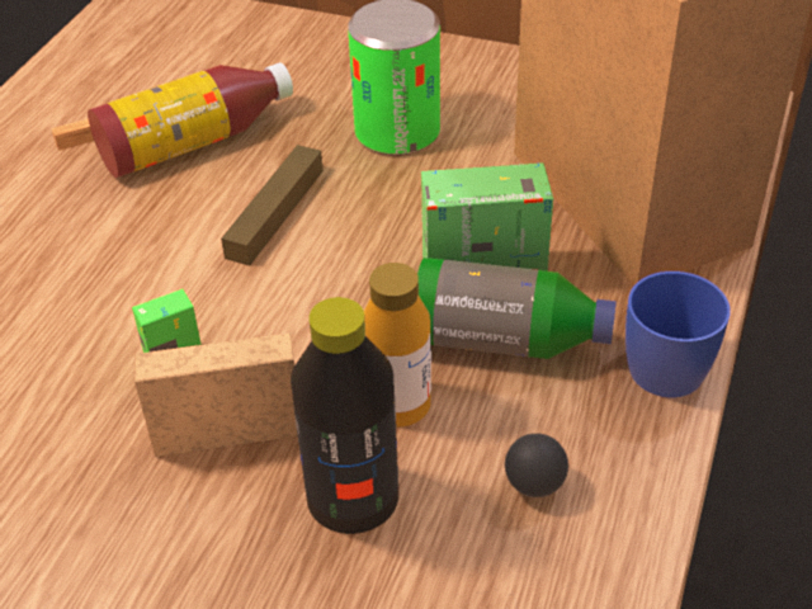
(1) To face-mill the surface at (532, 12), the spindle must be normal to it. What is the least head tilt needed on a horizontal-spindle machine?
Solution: approx. 0 degrees
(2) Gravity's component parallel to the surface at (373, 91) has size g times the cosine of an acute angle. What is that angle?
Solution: approx. 0 degrees
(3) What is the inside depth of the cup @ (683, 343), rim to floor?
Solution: approx. 0.057 metres
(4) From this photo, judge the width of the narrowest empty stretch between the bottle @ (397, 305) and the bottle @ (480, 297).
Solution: approx. 0.017 metres
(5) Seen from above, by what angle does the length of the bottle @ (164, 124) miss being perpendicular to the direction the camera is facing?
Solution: approx. 32 degrees
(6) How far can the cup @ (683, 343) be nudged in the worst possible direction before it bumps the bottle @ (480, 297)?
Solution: approx. 0.008 metres
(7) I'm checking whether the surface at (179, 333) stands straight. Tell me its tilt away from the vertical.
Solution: approx. 0 degrees
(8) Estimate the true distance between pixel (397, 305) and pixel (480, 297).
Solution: approx. 0.094 metres
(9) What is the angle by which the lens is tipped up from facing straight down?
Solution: approx. 46 degrees
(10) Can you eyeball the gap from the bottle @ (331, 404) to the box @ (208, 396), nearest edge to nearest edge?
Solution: approx. 0.030 metres
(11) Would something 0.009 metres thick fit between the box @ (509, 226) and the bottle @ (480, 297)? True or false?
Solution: false
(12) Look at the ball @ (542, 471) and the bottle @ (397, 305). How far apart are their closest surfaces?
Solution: approx. 0.070 metres
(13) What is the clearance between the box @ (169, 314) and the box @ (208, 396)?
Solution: approx. 0.046 metres
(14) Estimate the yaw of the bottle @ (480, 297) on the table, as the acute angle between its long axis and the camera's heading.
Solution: approx. 78 degrees
